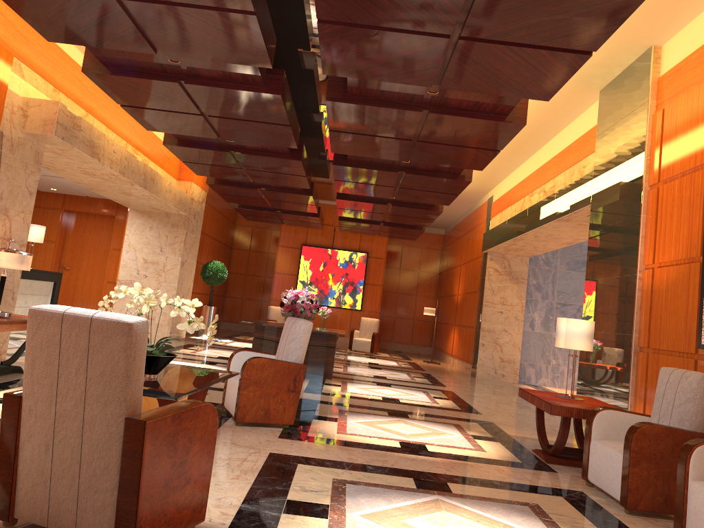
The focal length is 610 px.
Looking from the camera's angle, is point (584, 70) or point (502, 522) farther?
point (584, 70)

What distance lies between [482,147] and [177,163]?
26.1 ft

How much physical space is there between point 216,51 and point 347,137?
2547 millimetres

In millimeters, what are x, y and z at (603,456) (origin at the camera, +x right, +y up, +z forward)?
(1791, -1548, 4342)

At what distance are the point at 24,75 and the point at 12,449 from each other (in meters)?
5.90

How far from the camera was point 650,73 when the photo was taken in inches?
247

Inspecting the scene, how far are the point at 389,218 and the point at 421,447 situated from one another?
353 inches

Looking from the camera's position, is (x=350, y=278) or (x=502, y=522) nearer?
(x=502, y=522)

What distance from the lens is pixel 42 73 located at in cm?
750

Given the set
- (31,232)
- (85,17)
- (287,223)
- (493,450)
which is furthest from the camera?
(287,223)

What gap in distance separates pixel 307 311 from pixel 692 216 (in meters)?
5.86

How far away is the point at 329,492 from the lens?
3660mm

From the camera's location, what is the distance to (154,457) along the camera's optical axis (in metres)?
2.43

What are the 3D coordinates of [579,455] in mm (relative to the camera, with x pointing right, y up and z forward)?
(2035, -1933, 5457)

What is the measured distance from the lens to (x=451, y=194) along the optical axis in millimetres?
10513

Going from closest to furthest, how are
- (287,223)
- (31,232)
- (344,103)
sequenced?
(344,103), (31,232), (287,223)

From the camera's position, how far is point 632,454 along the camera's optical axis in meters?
3.98

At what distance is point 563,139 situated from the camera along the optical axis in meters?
9.13

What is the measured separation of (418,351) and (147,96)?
1461cm

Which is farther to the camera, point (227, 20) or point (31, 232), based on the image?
point (31, 232)

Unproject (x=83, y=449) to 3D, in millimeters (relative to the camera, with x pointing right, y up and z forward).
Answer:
(-1082, -845, 2456)

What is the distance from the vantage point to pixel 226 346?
43.5 feet

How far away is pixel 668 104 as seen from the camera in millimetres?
5908
